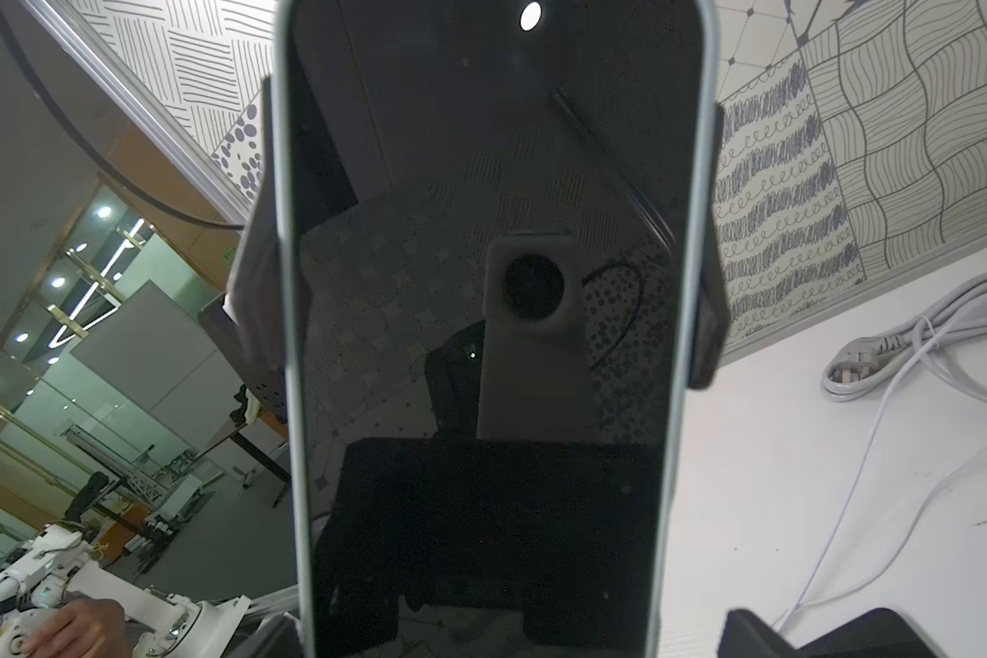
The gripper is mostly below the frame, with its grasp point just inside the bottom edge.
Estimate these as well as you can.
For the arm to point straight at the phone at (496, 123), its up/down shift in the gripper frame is 4 in up.
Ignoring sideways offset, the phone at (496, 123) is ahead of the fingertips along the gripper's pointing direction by 1 in.
